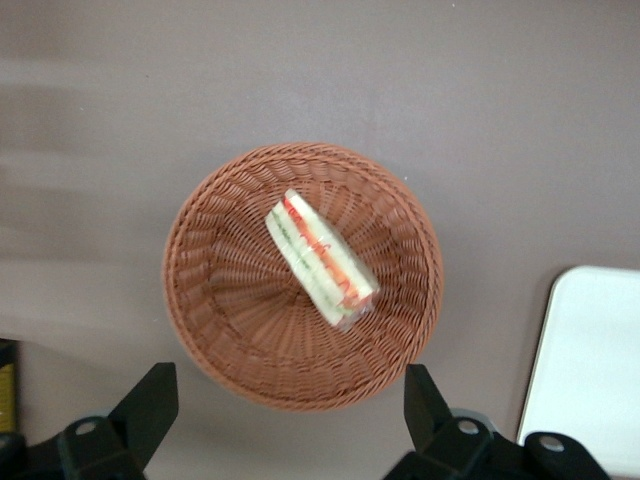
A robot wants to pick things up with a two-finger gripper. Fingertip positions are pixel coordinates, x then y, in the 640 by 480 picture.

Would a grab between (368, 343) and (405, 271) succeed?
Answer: No

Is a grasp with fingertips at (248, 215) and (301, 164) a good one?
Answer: No

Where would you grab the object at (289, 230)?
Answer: [[289, 282], [344, 230]]

